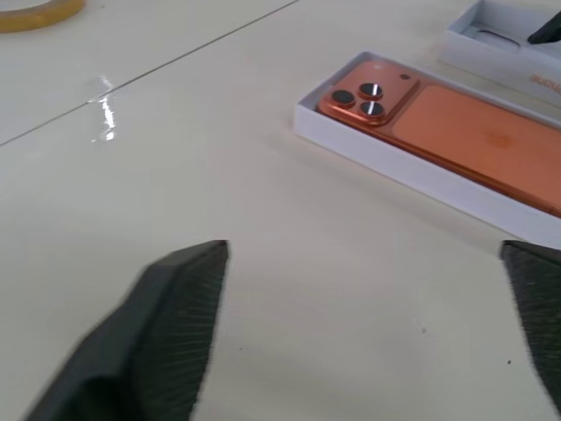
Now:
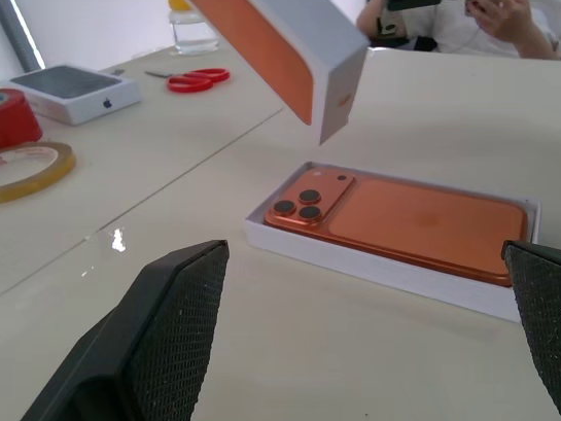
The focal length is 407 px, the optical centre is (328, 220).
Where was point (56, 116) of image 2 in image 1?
out of view
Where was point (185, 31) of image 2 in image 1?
out of view
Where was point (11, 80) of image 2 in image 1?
out of view
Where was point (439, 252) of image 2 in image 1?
[511, 178]
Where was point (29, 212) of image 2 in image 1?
[33, 50]
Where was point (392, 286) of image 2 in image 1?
[451, 205]
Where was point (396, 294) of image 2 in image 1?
[455, 215]
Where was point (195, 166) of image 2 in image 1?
[228, 33]
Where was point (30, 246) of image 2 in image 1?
[38, 90]
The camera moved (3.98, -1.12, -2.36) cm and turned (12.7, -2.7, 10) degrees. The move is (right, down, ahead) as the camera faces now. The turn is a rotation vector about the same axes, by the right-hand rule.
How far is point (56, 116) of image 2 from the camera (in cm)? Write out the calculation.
Same point in image 1: out of view, so can't triangulate
Estimated depth ~ 47.4 cm
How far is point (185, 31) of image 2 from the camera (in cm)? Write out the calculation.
Same point in image 1: out of view, so can't triangulate
Estimated depth ~ 68.0 cm
